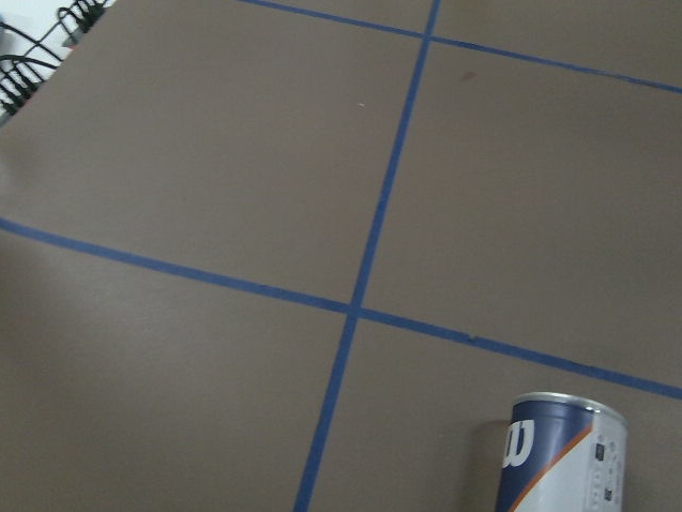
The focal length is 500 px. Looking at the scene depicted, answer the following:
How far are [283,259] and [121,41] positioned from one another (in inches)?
14.35

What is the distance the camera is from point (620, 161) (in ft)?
1.776

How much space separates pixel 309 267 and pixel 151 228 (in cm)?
15.2

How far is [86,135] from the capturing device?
0.515 m

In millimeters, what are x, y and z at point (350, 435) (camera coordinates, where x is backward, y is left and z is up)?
(-377, -7, -136)

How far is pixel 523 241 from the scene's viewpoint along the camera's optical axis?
47.9 cm

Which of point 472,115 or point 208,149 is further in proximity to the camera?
point 472,115

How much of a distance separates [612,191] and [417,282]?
243mm

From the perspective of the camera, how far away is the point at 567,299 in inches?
17.69

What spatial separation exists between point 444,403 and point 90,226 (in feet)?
1.150

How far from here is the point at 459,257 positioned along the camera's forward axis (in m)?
0.465

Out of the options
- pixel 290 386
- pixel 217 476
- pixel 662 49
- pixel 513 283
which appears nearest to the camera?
pixel 217 476

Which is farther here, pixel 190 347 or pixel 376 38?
pixel 376 38

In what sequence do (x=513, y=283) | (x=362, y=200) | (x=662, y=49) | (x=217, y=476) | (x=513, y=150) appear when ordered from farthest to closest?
1. (x=662, y=49)
2. (x=513, y=150)
3. (x=362, y=200)
4. (x=513, y=283)
5. (x=217, y=476)

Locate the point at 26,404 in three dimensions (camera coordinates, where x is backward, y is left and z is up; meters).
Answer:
(-0.373, 0.238, -0.112)

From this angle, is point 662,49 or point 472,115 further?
point 662,49

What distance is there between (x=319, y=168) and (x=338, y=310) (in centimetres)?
16.0

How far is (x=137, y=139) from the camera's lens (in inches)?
20.32

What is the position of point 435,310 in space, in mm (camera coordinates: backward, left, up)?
(-436, -83, -47)

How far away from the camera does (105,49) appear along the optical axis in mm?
586

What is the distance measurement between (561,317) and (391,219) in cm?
17.7

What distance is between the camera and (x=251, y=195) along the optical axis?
488 mm

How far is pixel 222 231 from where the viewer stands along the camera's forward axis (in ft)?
1.522
